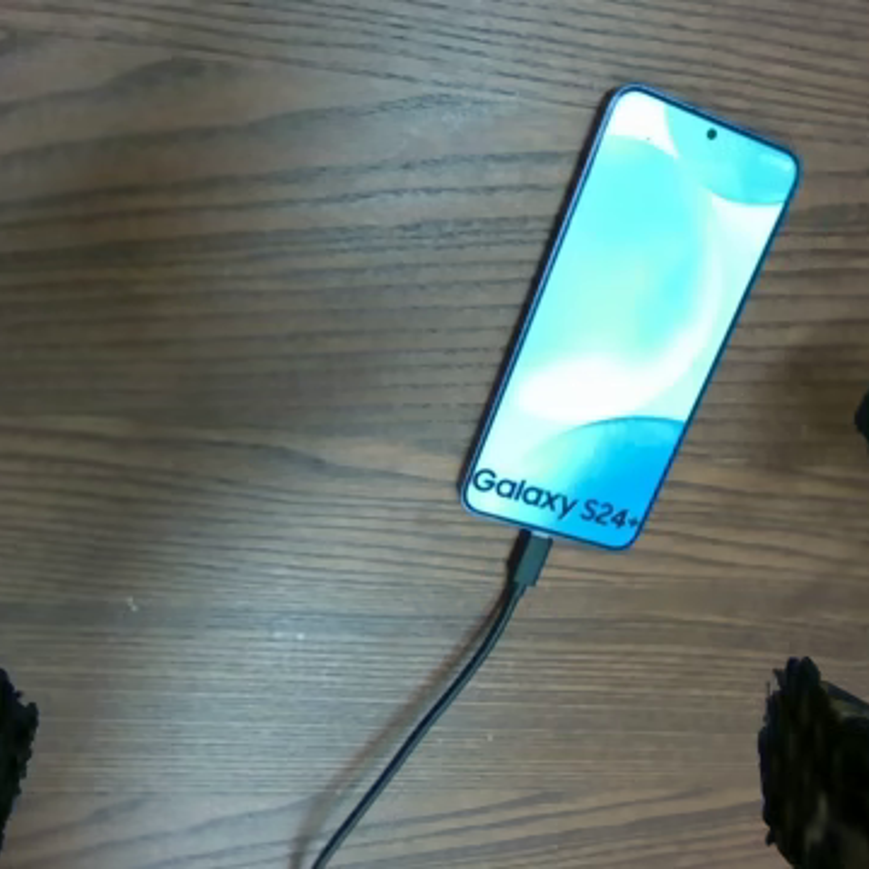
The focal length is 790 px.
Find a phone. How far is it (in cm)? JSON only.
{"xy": [684, 189], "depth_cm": 27.4}
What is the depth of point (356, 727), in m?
0.334
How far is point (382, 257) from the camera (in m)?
0.274
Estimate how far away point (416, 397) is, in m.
0.292
